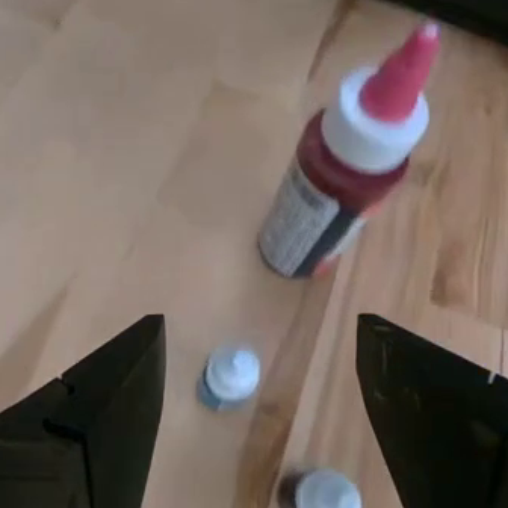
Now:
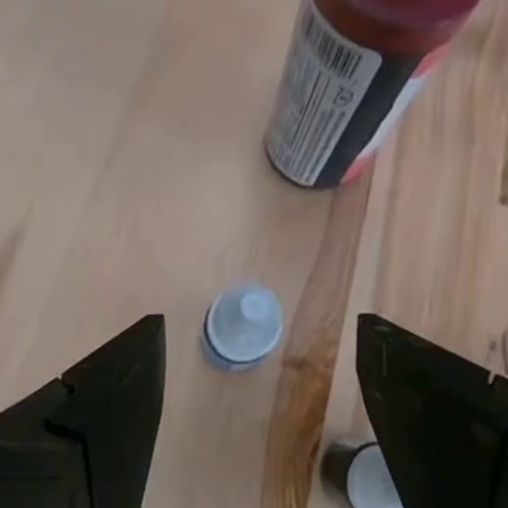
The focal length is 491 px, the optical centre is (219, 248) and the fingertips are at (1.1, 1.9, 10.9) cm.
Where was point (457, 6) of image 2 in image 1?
[386, 182]
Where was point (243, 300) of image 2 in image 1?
[234, 354]
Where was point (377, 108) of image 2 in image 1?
[336, 233]
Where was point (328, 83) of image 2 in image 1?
[305, 213]
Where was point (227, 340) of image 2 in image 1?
[219, 385]
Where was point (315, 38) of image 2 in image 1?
[298, 182]
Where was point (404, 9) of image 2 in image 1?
[352, 180]
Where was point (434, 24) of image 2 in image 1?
[372, 192]
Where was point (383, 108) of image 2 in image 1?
[340, 233]
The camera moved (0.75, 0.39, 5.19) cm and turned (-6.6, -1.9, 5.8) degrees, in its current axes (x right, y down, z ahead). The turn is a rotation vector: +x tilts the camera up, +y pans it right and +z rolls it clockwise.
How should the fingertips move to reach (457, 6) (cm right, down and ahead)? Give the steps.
Match in image 1: (386, 182)
Lens distortion: small
Corrected for the turn = (386, 182) rotated by (6.6, 1.9, -5.8) degrees = (398, 104)
Disparity in y = 104 − 6 = 98 px
Pixels from centre = 104 − 248 = -144 px
Depth = (focal length × move down − pixels from centre × move ahead) / disparity = (491 × 0.39 − (-144) × 5.19) / 98 = (191.49 − (-747.36)) / 98 = 938.85 / 98 = 9.6 cm
Right of the camera = (x − centre x) × depth / focal length = (457 − 219) × 9.6 / 491 = 4.7 cm
Down from the camera = (y − centre y) × depth / focal length = (6 − 248) × 9.6 / 491 = -4.7 cm
Offset = (right, down, depth) − fingertips = (4.7, -4.7, 9.6) − (1.1, 1.9, 10.9) = (3.6, -6.6, -1.3) cm
Is that point where the fingertips would close? no
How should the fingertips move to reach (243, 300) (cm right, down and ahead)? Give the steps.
Match in image 1: (234, 354)
Lens distortion: small
Corrected for the turn = (234, 354) rotated by (6.6, 1.9, -5.8) degrees = (258, 293)
Disparity in x = 258 − 243 = 15 px
Pixels from centre = 258 − 219 = 39 px
Depth = (focal length × move right − pixels from centre × move ahead) / disparity = (491 × 0.75 − 39 × 5.19) / 15 = (368.25 − 202.41) / 15 = 165.84 / 15 = 11.1 cm
Right of the camera = (x − centre x) × depth / focal length = (243 − 219) × 11.1 / 491 = 0.5 cm
Down from the camera = (y − centre y) × depth / focal length = (300 − 248) × 11.1 / 491 = 1.2 cm
Offset = (right, down, depth) − fingertips = (0.5, 1.2, 11.1) − (1.1, 1.9, 10.9) = (-0.6, -0.7, 0.2) cm
Is that point where the fingertips would close? yes
